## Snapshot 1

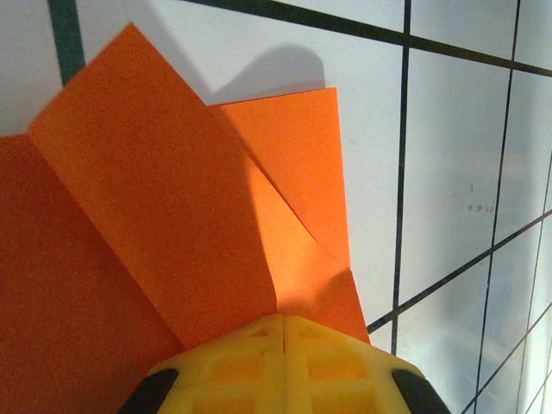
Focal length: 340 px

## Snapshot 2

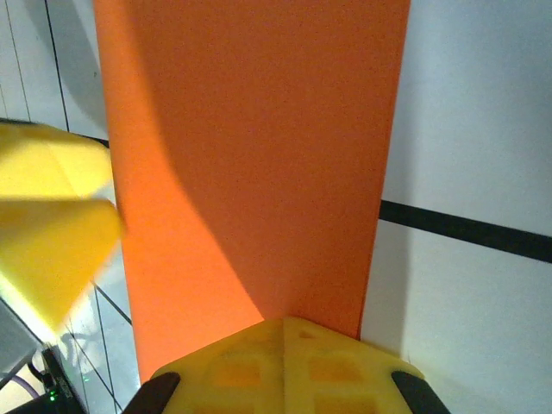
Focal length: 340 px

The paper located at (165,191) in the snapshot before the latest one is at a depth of 65 mm.
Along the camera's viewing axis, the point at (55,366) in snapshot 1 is 60 mm out.
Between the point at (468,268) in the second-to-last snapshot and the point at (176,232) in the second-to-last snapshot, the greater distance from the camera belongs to the point at (468,268) in the second-to-last snapshot.
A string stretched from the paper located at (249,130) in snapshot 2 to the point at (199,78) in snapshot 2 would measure 25 mm.
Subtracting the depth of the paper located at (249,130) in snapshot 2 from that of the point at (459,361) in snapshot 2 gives -24 mm.
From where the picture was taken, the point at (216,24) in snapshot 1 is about 70 mm away.
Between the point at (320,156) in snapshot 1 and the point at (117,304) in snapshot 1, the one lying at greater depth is the point at (320,156) in snapshot 1.
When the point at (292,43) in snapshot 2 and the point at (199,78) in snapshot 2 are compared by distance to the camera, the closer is the point at (292,43) in snapshot 2.
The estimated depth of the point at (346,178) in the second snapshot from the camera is 70 mm.
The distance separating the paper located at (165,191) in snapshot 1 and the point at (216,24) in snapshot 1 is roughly 36 mm.
